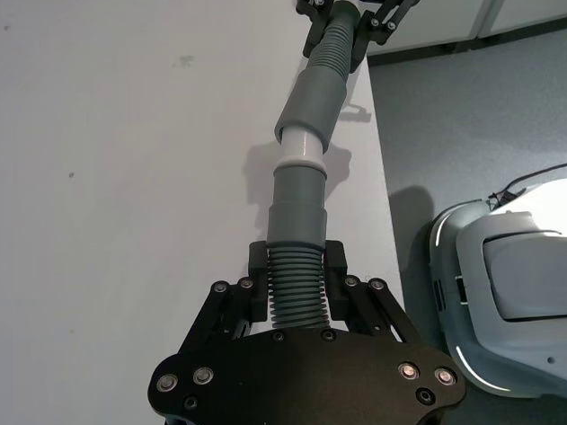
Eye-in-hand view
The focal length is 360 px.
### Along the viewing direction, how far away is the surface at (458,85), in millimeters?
1113 mm

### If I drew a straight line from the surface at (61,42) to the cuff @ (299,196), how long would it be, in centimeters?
39.1 cm

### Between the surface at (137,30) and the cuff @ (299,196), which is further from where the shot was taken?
The surface at (137,30)

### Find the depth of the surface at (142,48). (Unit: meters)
0.381 m

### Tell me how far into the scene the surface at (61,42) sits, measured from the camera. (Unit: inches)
15.6 in

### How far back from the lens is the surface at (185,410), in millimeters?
93 mm

